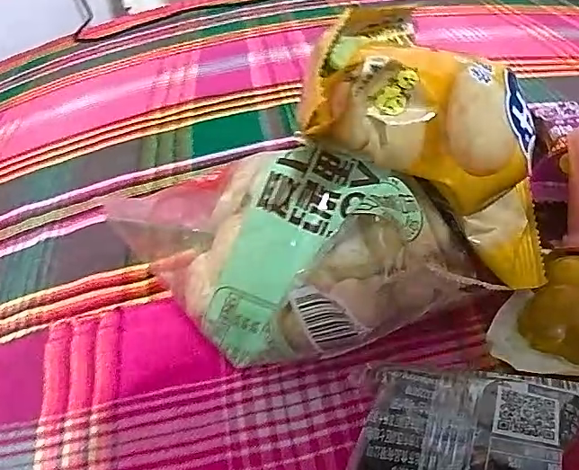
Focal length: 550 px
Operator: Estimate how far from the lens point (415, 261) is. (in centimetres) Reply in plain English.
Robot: I'd say 13.5 cm.
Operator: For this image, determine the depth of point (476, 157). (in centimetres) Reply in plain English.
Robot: Point (476, 157) sits about 13.8 cm away.
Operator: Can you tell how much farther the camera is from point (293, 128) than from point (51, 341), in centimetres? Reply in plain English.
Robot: About 9.2 cm.
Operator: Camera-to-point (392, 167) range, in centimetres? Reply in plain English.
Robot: Depth: 13.5 cm.
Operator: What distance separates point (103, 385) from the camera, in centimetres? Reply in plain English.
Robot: About 16.7 cm from the camera.
